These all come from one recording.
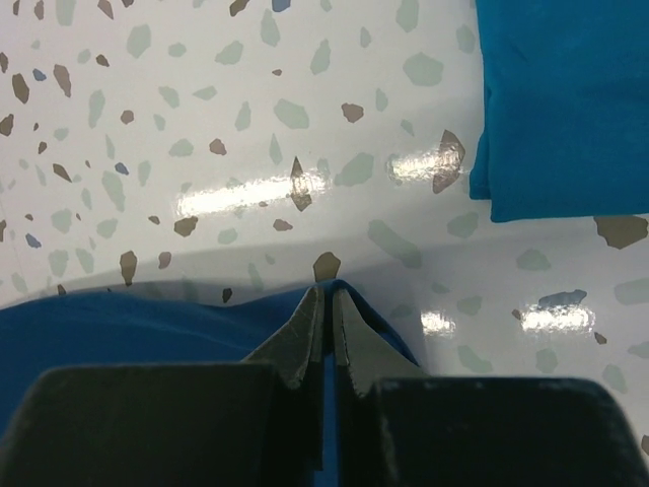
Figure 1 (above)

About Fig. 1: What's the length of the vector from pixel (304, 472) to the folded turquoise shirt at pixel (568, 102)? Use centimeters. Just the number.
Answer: 14.3
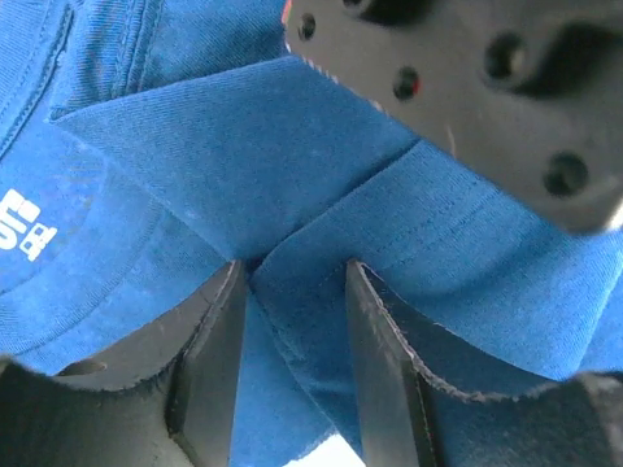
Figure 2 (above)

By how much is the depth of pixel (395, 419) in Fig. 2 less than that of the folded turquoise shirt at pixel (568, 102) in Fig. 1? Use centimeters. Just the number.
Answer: 6.0
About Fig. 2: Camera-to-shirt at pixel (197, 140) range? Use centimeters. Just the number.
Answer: 13.6
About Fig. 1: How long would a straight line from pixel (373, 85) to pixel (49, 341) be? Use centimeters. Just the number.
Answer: 30.0
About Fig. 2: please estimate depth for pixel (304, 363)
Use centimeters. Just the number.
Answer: 16.2
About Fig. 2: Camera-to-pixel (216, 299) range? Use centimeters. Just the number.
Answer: 11.2
